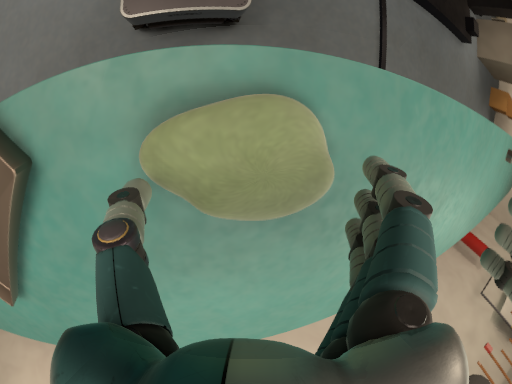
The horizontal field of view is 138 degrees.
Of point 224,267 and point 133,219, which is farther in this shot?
point 224,267

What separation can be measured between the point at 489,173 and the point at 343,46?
1240 mm

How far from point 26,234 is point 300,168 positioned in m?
0.527

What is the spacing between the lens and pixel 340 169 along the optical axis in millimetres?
362

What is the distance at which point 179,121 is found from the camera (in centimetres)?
21.5

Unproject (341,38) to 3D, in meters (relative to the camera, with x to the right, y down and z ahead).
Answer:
(0.536, -0.963, 1.018)

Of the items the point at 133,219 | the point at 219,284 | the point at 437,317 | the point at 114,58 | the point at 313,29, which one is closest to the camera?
the point at 133,219

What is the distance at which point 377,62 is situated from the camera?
114.7 cm

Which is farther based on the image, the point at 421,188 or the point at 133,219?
the point at 421,188

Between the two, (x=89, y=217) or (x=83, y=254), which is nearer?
(x=89, y=217)

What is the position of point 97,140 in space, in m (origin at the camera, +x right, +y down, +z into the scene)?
(-0.215, -0.070, 0.227)

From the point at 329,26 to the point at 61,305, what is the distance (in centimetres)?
174.1

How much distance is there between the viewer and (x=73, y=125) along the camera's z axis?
0.672ft

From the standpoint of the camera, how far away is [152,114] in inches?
9.36

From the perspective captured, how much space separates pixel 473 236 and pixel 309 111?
3.136 m

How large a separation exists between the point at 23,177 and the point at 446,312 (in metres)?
2.652

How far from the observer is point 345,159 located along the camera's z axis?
1.164 ft

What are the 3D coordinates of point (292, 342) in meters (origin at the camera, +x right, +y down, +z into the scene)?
(0.263, 1.086, 1.256)

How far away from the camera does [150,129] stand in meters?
0.246

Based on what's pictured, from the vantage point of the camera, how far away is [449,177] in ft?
1.723

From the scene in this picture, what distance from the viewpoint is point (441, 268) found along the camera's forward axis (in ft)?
5.507

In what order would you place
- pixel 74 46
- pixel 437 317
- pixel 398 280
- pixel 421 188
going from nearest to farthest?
pixel 398 280 → pixel 421 188 → pixel 74 46 → pixel 437 317

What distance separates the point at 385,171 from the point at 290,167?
0.142m
